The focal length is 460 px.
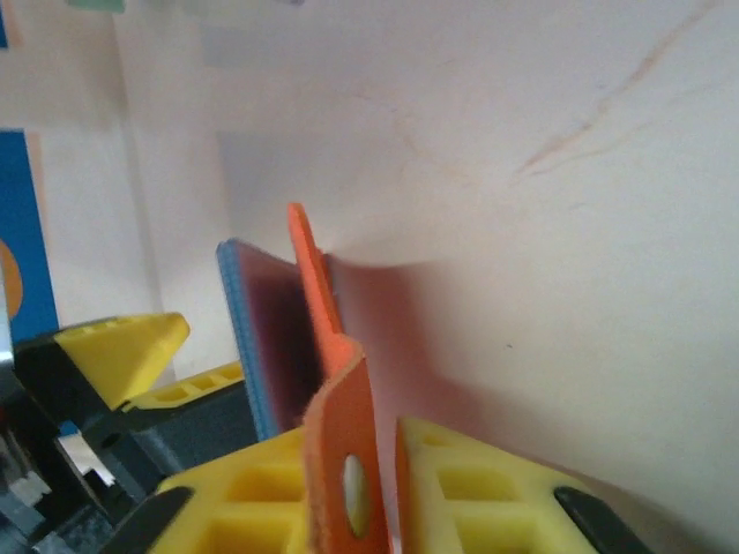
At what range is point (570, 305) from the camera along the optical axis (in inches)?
3.16

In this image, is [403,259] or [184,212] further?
[184,212]

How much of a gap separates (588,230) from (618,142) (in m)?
0.014

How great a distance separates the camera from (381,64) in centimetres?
11.7

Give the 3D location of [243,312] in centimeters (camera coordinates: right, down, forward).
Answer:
(-2.7, 0.8, 9.9)

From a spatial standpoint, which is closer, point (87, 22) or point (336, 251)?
point (336, 251)

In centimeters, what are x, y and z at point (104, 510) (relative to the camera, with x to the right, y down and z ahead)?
(-8.2, 7.3, 14.1)

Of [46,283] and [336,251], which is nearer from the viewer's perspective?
[336,251]

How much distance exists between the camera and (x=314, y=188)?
0.162 m

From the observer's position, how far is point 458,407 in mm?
111

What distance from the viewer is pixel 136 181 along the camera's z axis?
26.29 inches

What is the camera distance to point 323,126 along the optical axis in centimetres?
14.9

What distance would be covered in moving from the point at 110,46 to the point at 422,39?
29.31 inches

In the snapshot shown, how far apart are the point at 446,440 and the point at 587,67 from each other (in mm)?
66

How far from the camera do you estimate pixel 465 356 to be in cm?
10.6

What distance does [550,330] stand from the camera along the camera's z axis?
0.085m

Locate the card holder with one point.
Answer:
(330,347)

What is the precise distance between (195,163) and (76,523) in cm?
24.2
